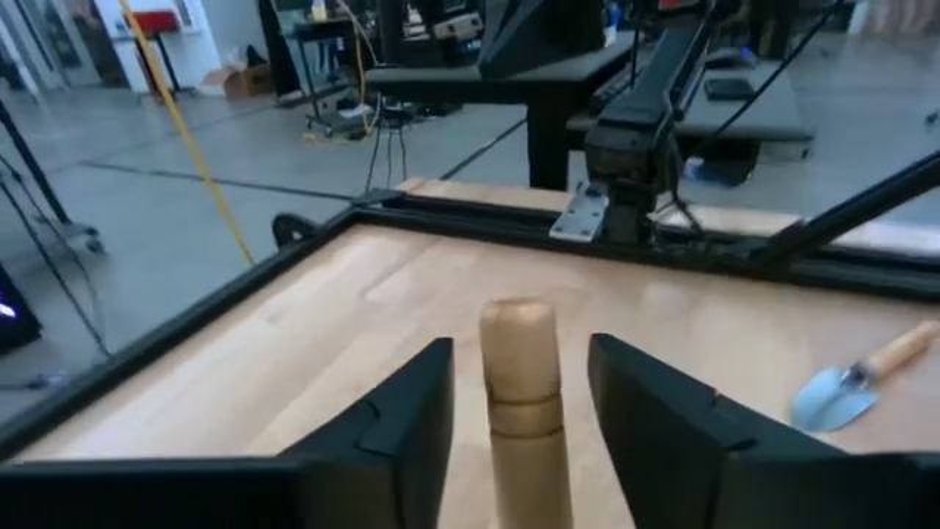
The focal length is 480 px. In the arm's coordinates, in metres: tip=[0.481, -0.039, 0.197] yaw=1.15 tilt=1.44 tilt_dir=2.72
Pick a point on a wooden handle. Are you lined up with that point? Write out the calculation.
Wooden handle: pixel (517, 321)
Where the gripper would land if it went straight down: (517, 351)
Gap right in the picture ≈ 0.000 m
Gap up in the picture ≈ -0.004 m
Picture right, in the arm's axes = (cos(yaw), sin(yaw)) = (cos(1.15), sin(1.15)) = (0.408, 0.913)
Picture up, in the arm's axes = (-sin(yaw), cos(yaw)) = (-0.913, 0.408)
Move = gap right × picture right + gap up × picture up = 0.000 × (0.408, 0.913) + (-0.004) × (-0.913, 0.408) = (0.004, -0.002) m
Goal = tip + move = (0.481, -0.039) + (0.004, -0.002) = (0.485, -0.041) m
Length of the move = √(0.004² + (-0.002)²) = 0.004 m
Lined up (within 0.02 m)? 0.004 < 0.02, so yes
